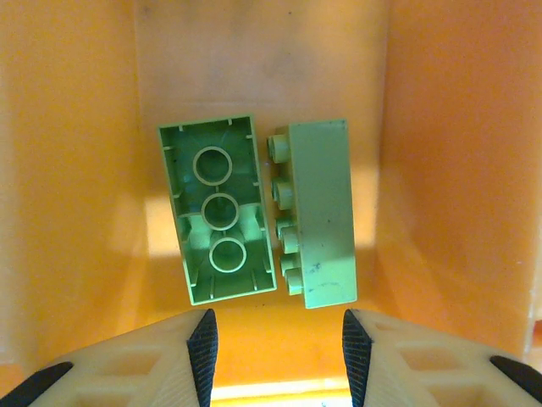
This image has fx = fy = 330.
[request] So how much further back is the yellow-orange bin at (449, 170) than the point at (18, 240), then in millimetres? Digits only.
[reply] 38
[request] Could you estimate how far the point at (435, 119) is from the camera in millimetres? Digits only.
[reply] 106
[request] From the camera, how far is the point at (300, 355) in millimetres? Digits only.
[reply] 132
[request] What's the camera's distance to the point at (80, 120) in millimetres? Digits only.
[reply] 84
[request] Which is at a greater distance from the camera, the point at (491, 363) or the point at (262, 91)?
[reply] point at (262, 91)
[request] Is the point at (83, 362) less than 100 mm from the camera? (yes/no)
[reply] yes
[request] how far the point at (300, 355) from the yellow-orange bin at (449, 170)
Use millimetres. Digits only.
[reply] 89
